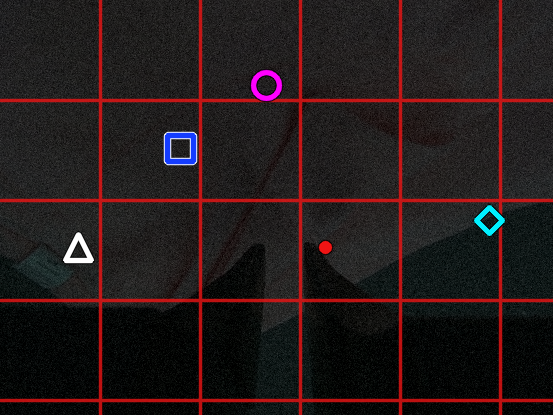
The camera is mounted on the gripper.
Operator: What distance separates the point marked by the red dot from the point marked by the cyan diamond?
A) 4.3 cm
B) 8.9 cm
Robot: B
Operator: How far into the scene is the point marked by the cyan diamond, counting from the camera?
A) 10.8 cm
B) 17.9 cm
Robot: B
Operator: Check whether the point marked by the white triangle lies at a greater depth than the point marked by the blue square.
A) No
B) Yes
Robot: B
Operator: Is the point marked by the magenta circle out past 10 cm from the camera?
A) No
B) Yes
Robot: B
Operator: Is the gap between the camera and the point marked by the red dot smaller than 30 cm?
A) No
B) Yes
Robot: B
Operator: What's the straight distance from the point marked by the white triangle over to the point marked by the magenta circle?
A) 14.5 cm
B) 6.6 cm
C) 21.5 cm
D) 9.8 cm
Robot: A
